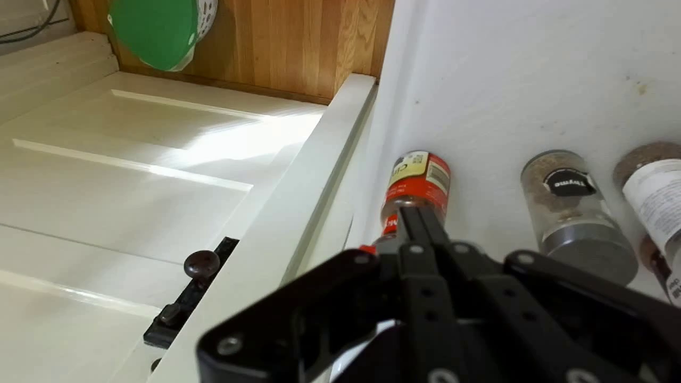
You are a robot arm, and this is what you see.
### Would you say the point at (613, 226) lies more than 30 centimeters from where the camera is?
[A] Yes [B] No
B

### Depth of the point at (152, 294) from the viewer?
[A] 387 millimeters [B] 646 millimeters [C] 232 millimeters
B

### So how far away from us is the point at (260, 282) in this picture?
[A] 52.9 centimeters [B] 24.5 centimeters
A

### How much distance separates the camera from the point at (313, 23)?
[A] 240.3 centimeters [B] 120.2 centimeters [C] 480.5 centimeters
B

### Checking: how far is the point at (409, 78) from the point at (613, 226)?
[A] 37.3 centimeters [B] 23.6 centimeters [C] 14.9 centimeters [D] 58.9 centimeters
C

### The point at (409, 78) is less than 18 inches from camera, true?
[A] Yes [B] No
A

